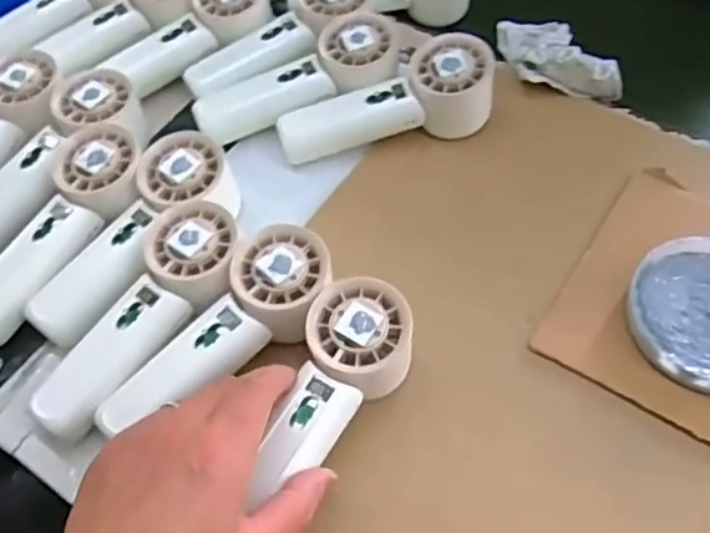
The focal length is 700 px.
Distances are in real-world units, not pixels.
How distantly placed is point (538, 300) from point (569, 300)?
1.9cm

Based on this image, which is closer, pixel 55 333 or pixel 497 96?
pixel 55 333

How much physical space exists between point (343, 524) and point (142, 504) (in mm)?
127

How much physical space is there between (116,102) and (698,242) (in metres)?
0.398

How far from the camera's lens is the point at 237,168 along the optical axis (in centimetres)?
51.6

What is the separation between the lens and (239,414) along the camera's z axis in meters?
0.319

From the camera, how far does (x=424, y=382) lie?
414mm

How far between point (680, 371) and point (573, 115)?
0.216 metres

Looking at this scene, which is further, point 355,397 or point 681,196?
point 681,196

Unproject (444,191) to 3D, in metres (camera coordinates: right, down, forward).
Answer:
(0.064, -0.054, 0.508)

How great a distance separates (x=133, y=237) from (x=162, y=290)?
52mm

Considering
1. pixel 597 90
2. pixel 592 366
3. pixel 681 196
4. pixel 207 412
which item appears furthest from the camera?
pixel 597 90

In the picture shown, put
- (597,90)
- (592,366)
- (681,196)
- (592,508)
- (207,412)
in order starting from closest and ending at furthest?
(207,412)
(592,508)
(592,366)
(681,196)
(597,90)

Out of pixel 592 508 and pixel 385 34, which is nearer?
pixel 592 508

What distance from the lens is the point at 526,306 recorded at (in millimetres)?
446

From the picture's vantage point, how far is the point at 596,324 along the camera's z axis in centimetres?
43.3

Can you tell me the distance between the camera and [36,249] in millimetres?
445

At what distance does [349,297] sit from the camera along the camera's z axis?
15.53 inches

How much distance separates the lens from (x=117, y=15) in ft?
1.845

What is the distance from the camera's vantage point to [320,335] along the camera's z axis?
0.386 metres

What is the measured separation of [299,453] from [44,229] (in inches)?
8.91

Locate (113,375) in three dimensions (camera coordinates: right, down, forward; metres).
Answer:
(-0.136, 0.062, 0.398)

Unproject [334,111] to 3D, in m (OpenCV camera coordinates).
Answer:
(-0.015, -0.111, 0.503)
